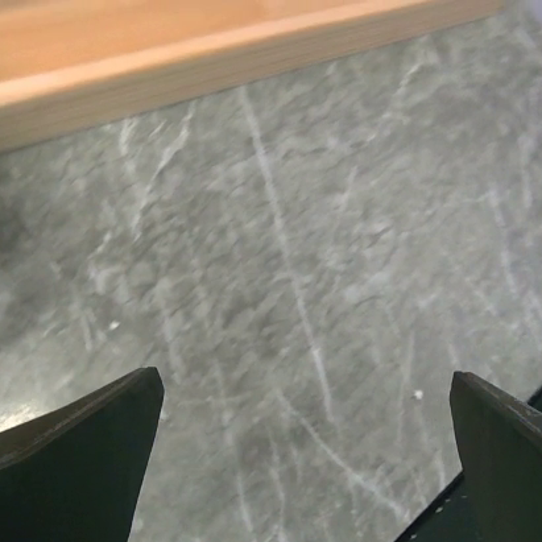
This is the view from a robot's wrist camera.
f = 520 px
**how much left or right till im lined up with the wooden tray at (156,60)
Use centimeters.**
That's 12cm to the left.

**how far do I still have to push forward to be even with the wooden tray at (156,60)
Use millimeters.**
Roughly 287mm ahead of the tips.

